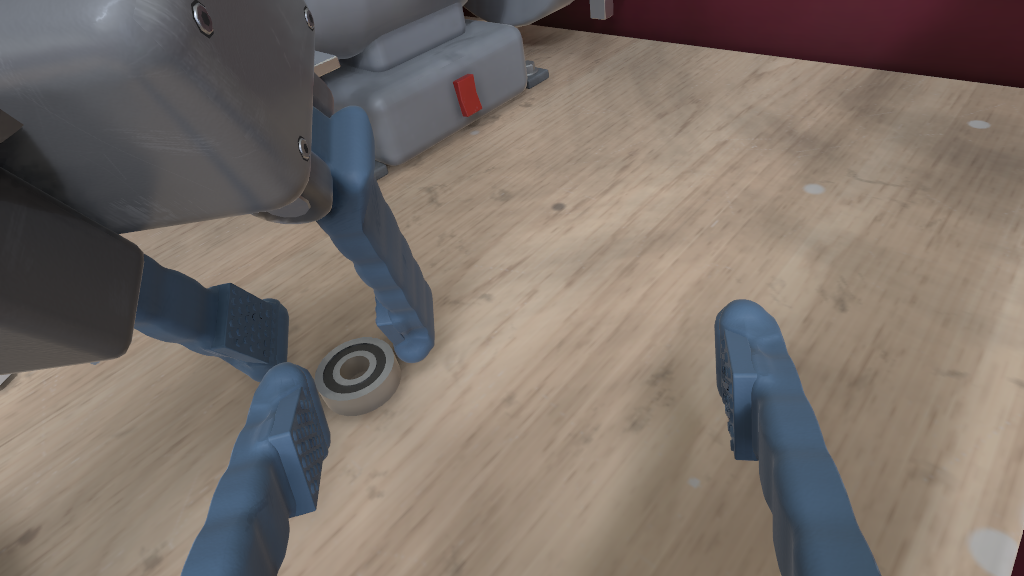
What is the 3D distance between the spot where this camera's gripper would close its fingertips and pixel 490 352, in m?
0.070

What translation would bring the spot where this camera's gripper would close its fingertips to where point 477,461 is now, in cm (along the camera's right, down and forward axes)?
(-1.4, 3.8, 3.0)

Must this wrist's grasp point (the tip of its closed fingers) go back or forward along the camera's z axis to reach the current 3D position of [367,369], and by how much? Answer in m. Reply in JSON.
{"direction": "forward", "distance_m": 0.071}

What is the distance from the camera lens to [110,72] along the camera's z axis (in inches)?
2.46

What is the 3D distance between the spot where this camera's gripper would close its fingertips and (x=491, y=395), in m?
0.055

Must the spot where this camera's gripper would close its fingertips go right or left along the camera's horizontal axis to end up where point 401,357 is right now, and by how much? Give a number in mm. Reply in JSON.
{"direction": "left", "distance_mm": 45}

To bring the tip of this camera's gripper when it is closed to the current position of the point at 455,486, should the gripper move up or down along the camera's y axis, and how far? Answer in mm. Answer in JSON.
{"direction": "down", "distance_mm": 45}

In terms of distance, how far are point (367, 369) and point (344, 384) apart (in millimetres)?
18

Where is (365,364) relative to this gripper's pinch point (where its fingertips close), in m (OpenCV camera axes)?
(-0.067, 0.006, 0.069)

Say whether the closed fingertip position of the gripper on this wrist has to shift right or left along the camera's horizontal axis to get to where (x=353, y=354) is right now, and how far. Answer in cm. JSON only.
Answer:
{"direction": "left", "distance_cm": 7.1}

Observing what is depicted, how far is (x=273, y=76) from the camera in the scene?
8.5 cm

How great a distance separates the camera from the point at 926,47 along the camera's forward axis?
0.383 meters

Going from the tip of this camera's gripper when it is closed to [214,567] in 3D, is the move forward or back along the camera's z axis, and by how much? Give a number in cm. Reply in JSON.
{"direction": "back", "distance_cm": 7.5}

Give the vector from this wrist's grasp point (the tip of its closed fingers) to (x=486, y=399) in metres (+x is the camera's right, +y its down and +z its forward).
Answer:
(-0.011, 0.018, 0.051)

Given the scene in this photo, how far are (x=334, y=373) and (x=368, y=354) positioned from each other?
0.016m

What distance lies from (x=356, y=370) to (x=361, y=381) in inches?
0.72

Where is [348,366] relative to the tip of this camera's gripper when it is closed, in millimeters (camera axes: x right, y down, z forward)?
(-74, 7, 66)

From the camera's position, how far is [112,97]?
0.066 m

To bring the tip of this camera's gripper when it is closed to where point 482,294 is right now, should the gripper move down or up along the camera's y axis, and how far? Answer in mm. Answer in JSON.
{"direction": "up", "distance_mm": 25}

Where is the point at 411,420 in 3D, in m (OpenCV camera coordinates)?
(-0.041, 0.055, 0.223)
